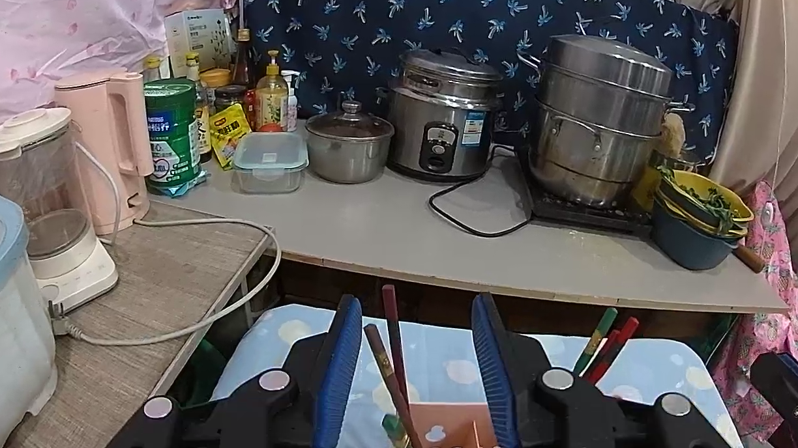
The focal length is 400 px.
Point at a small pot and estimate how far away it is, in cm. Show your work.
Location: (349, 145)
Edge pixels: (306, 142), (390, 142)
Span in pixels = 390 - 306 = 84 px
Real span: about 17.4 cm
Distance = focal length * real span / span in pixels = 400 * 17.4 / 84 = 82.9 cm
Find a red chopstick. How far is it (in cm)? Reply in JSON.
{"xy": [624, 336], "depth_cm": 25.3}
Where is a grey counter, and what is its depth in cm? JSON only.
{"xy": [477, 261], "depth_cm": 63.4}
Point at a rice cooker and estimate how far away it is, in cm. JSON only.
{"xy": [444, 126], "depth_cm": 80.4}
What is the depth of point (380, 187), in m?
0.829
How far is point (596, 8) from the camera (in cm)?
89.9
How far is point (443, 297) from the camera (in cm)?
63.6
